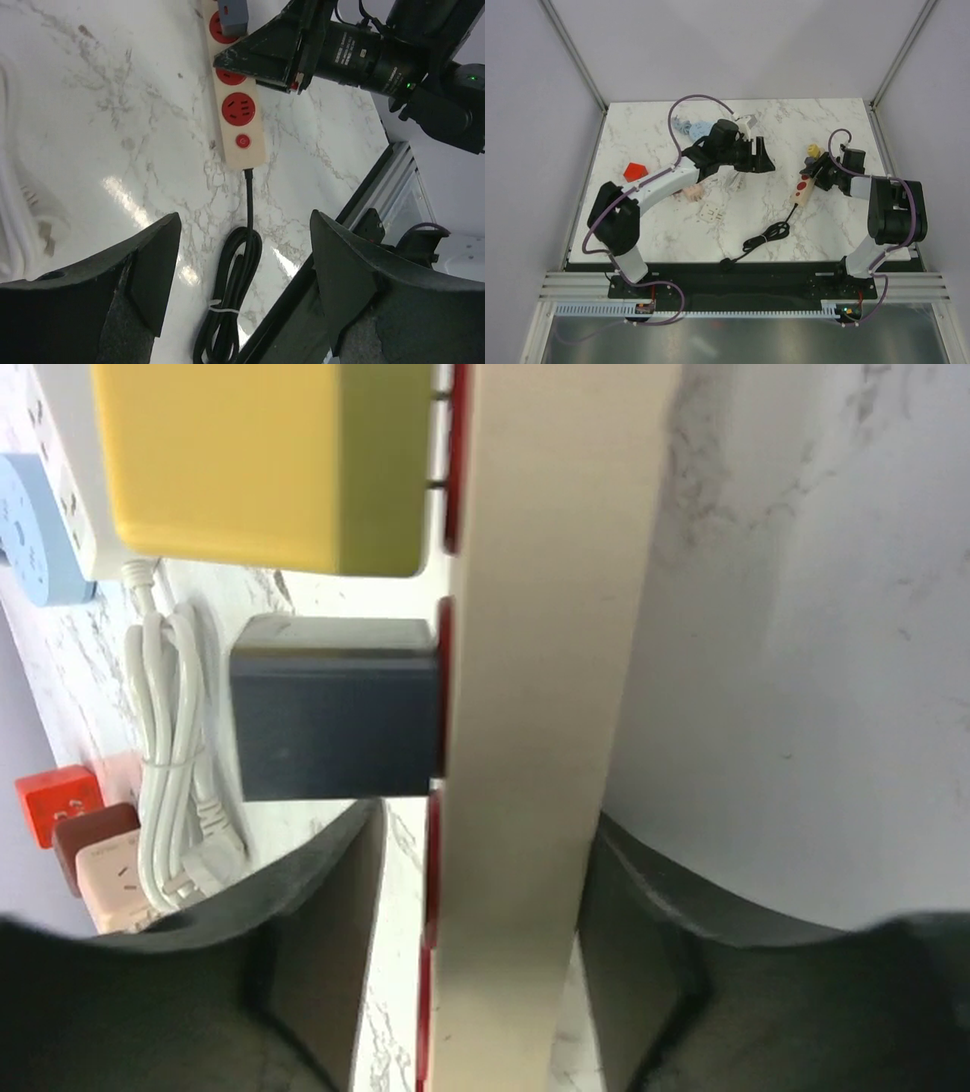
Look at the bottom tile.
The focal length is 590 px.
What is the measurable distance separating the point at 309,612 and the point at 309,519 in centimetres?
14.1

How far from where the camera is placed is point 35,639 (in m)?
0.63

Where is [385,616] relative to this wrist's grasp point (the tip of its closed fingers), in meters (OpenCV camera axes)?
(-0.029, -0.057, 0.039)

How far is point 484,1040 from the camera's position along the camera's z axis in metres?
0.14

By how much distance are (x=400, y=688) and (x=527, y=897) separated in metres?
0.05

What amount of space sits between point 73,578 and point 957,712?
1.559 feet

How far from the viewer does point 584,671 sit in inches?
3.82

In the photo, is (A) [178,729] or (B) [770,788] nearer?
(B) [770,788]

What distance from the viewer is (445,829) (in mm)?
108

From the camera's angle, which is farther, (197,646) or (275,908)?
(197,646)

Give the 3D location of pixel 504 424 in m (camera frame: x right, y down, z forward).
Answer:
(0.003, -0.043, 0.083)

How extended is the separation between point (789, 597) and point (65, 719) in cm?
71.4

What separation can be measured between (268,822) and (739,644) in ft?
0.82

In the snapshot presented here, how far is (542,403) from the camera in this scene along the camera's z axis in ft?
0.27

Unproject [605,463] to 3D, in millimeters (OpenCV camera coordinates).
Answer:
(18, -39, 86)

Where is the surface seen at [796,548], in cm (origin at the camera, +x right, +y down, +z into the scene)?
(5.5, -3.2, 10.2)

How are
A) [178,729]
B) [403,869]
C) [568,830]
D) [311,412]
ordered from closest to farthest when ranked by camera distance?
[311,412] < [568,830] < [403,869] < [178,729]

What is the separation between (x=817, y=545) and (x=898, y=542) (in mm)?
12

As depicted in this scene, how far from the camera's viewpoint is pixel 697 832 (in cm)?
13.0

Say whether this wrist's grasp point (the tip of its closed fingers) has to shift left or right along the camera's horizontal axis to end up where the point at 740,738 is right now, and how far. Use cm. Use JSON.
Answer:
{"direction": "right", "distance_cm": 5.3}

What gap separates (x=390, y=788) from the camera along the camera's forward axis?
10.4 centimetres

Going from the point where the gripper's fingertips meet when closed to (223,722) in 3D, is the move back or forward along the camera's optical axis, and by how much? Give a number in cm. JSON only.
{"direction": "forward", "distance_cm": 15.7}

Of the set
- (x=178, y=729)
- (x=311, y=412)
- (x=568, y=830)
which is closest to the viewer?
(x=311, y=412)

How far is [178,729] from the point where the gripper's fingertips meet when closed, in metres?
0.21

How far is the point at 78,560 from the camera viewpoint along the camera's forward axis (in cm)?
31.0

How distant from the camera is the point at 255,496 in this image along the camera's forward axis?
8.6cm
